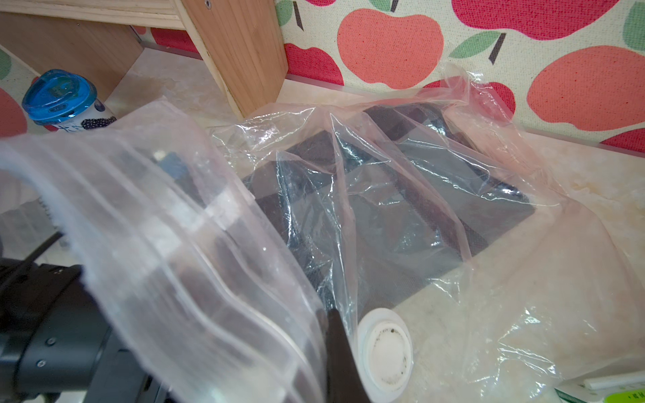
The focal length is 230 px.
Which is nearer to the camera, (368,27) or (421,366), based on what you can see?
(421,366)

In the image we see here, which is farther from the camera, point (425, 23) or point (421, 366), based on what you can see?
point (425, 23)

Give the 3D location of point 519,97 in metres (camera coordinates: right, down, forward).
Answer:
(0.348, -0.163, 0.398)

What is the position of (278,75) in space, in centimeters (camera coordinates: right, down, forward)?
(-8.8, -23.2, 46.3)

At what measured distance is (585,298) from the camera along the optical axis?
303 millimetres

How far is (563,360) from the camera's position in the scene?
0.278 m

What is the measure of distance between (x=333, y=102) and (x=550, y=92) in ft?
1.202

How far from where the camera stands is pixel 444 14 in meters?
0.344

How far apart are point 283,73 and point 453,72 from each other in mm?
327

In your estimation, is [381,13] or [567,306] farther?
[381,13]

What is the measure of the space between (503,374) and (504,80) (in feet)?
1.357

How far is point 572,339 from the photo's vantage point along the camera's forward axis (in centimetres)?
28.6

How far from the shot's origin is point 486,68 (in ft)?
1.249

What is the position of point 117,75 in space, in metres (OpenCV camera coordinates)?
(-0.468, -0.259, 0.515)

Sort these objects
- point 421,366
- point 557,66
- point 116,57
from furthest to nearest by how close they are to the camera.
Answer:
point 116,57 > point 557,66 > point 421,366

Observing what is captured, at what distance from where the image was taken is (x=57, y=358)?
0.103 metres

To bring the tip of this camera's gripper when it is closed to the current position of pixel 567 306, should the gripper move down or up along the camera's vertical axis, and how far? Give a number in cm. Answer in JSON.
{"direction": "down", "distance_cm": 8.5}

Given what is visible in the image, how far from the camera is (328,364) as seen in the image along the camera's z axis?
2.69 inches

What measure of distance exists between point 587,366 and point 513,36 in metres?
0.419

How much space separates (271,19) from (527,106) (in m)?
0.478

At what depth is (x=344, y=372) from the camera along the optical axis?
0.210ft

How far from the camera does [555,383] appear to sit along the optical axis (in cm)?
27.1

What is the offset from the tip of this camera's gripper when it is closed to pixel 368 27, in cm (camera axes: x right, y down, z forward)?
(8.1, -32.5, 29.9)

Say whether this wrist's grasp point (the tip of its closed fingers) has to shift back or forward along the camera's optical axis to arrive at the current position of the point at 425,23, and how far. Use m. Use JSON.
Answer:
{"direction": "forward", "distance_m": 0.265}

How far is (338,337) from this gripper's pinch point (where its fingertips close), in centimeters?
1.9

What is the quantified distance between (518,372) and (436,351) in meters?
0.100

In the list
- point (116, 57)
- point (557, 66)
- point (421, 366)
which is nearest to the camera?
point (421, 366)
